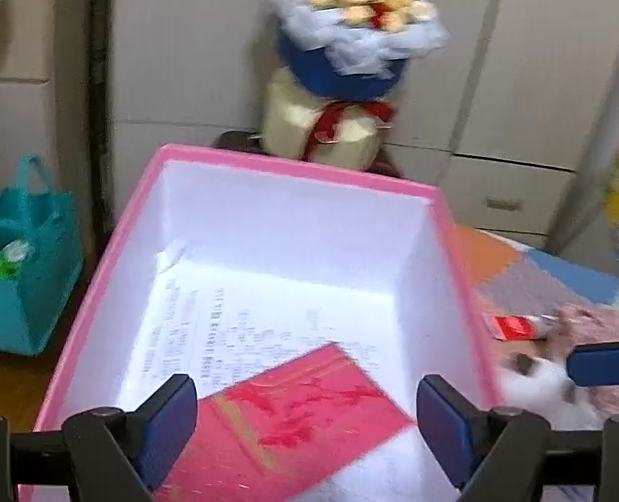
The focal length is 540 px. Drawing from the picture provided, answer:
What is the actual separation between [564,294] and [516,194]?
2.432 feet

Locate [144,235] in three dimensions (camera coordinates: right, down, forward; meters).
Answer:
(-0.112, -0.011, 0.357)

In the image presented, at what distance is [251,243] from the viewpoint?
1.381ft

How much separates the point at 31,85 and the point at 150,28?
0.34m

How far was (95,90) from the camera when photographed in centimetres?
98.7

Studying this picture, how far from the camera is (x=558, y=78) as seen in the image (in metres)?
1.03

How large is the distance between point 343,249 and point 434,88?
0.72 m

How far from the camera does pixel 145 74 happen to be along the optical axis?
3.093 feet

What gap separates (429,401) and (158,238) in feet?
1.01

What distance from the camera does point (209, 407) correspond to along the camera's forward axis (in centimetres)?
33.0

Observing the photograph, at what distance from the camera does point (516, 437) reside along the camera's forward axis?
91mm

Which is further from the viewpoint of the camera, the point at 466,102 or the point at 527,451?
the point at 466,102

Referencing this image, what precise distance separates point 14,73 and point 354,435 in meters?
1.06

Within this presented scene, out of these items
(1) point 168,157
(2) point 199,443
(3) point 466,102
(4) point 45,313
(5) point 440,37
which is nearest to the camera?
(2) point 199,443

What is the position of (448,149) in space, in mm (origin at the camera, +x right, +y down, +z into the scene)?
(297, -218, 1117)

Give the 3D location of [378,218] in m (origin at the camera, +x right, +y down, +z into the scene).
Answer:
(0.052, -0.025, 0.404)

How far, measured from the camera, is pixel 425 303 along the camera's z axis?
0.37 meters

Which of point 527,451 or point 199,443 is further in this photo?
point 199,443

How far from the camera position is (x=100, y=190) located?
1103mm

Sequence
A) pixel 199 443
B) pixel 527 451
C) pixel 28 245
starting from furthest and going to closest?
pixel 28 245 → pixel 199 443 → pixel 527 451

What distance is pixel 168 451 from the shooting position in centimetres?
11.9

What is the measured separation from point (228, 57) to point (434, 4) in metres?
0.40

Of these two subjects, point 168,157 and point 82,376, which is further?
point 168,157
